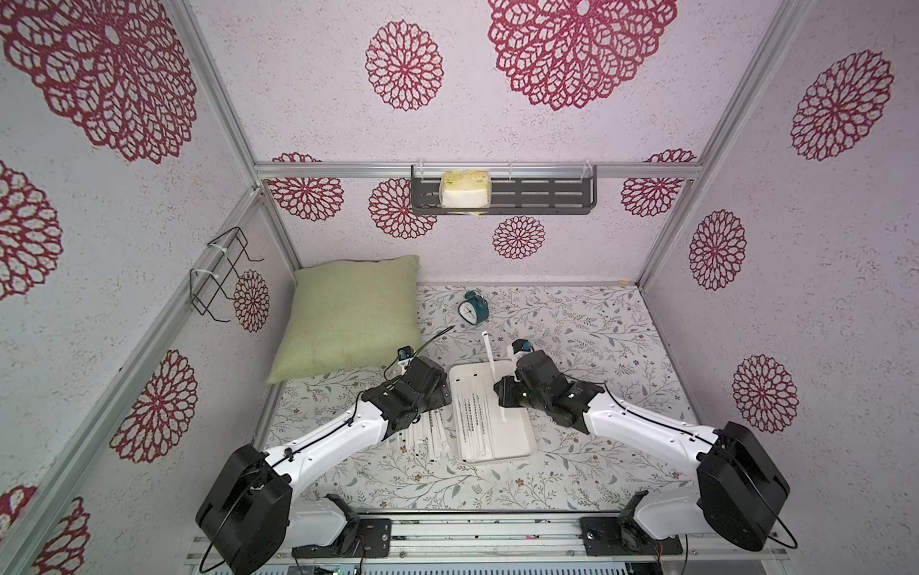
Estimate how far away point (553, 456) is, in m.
0.870
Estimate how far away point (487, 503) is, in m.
0.803
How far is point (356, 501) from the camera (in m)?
0.807
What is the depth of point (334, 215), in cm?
107.4
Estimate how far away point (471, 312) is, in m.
1.105
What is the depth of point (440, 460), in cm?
85.9
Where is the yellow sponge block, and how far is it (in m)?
(469, 191), 0.924 m
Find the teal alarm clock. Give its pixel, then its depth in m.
(474, 309), 1.082 m
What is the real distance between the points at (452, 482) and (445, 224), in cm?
73.4
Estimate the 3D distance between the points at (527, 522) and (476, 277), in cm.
77.6
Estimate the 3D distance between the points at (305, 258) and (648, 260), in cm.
115.7
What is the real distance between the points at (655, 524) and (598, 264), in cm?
84.6
